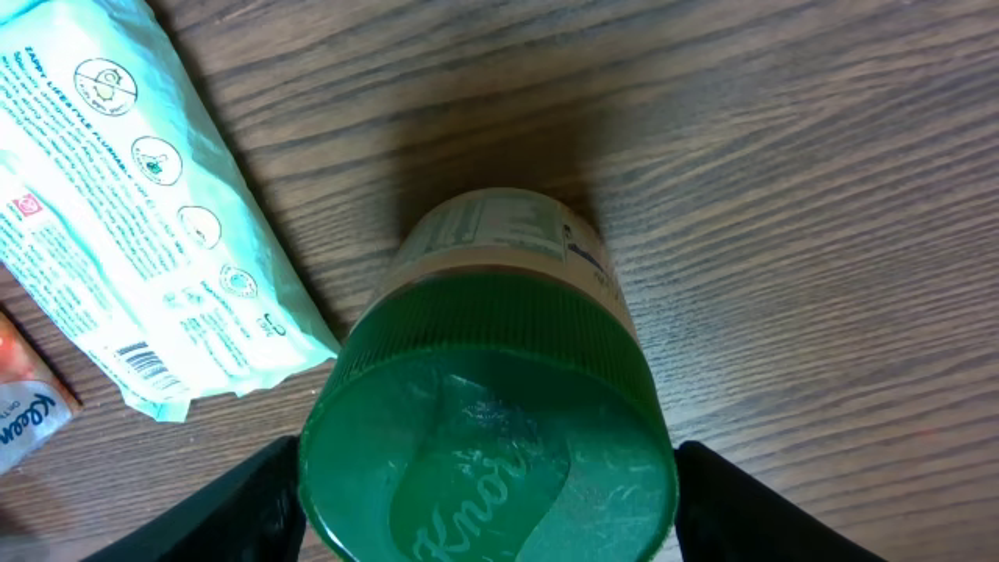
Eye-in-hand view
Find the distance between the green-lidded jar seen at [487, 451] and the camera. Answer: 0.081 m.
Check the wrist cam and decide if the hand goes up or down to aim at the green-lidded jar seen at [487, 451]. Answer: Up.
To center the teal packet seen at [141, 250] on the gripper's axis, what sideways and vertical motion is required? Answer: Left: 0.099 m; up: 0.020 m.
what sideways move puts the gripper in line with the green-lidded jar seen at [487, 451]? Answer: Left: 0.001 m.
